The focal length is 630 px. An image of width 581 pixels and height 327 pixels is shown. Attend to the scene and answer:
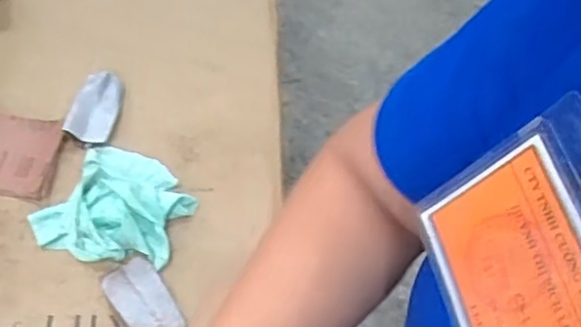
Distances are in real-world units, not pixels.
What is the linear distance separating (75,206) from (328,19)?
45.33 inches

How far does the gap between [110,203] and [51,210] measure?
0.086m

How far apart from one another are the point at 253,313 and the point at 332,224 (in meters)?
0.068

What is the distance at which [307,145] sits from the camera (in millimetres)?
1591

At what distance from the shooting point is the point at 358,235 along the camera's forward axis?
36.3cm

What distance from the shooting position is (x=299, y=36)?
172.0cm

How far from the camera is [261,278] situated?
0.360 metres

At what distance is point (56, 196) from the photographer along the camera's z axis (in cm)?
80.5

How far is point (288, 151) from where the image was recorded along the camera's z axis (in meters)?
1.587

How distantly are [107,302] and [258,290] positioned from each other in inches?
17.54

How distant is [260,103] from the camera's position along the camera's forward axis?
86.7 cm

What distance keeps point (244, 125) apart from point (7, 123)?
0.327 m

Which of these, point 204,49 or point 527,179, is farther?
point 204,49

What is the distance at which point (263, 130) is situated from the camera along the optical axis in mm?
845

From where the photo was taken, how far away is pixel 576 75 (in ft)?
0.734

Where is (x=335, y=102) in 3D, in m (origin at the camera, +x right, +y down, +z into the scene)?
(0.109, -0.152, 1.672)

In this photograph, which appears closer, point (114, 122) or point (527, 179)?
point (527, 179)

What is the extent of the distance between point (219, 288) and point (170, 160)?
0.630ft

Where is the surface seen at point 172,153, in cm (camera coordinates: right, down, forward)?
(-16.3, -1.2, 84.6)

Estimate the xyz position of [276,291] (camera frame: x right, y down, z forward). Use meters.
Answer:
(-0.009, 0.073, 0.356)
